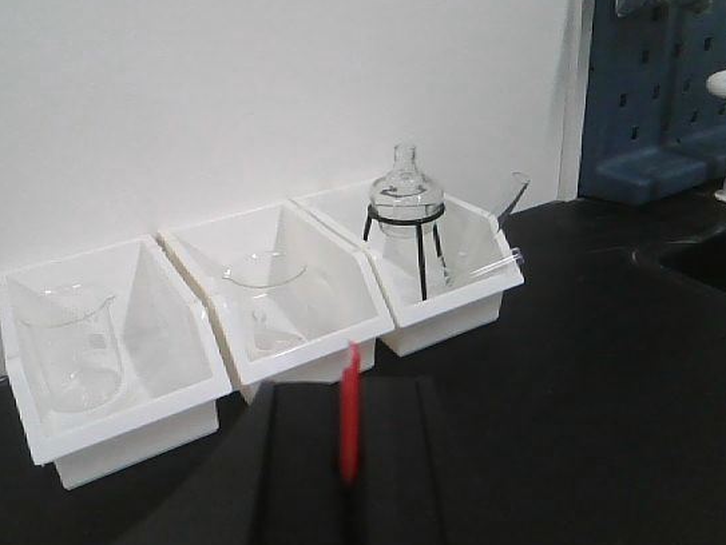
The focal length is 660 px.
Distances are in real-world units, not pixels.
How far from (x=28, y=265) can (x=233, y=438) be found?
0.637 meters

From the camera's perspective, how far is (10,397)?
2.112 ft

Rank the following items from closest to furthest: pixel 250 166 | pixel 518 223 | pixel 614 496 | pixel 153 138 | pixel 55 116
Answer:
pixel 614 496 < pixel 55 116 < pixel 153 138 < pixel 250 166 < pixel 518 223

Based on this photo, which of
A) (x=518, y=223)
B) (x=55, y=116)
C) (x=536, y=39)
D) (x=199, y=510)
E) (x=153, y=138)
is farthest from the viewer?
(x=518, y=223)

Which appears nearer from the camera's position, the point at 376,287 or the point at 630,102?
the point at 376,287

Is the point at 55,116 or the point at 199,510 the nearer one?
the point at 199,510

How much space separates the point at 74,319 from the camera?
2.100 feet

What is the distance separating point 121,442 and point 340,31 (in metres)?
0.481

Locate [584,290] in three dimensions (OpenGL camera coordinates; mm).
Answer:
(255, -21, -770)

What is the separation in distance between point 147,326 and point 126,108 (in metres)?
0.222

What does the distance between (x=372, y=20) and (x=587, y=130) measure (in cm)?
39.3

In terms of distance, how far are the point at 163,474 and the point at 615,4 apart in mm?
785

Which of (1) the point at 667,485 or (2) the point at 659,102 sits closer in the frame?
(1) the point at 667,485

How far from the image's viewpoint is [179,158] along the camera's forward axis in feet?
2.257

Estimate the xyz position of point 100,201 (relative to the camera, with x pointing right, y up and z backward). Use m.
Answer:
(-0.266, 0.073, -0.663)

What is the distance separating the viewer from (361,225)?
79.8cm

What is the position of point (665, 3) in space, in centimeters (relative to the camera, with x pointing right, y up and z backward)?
(38.6, 34.6, -85.4)

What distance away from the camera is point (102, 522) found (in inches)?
19.67

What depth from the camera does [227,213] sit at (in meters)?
0.742

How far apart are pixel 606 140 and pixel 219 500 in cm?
100.1

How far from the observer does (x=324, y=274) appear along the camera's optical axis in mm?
682

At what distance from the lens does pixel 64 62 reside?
598 millimetres

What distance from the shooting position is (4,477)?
54.6cm
